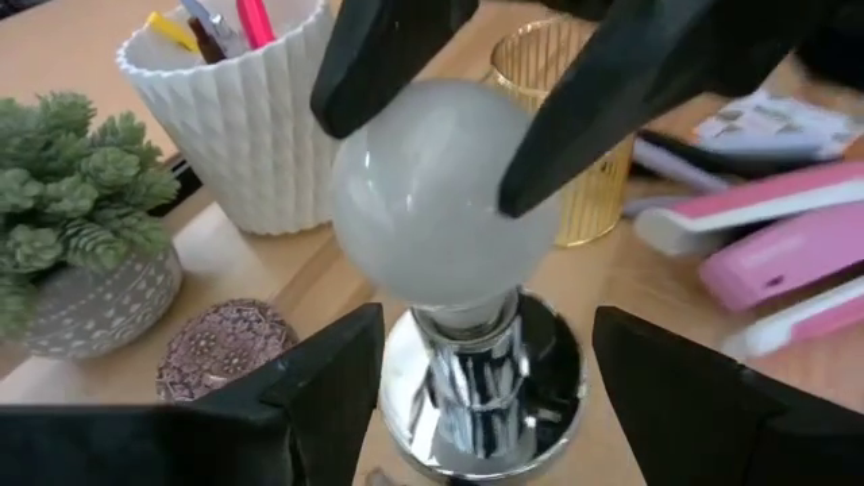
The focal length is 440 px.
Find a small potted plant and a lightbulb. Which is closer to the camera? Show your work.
Small potted plant: at (88, 257), depth ≈ 18.9 cm
Lightbulb: at (429, 242), depth ≈ 9.7 cm
Depths: 9.7 < 18.9
Closer: lightbulb
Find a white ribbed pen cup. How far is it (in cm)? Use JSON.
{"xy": [230, 107], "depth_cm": 22.2}
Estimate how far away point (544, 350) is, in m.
0.21
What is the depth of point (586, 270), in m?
0.25
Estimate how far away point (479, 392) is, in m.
0.18
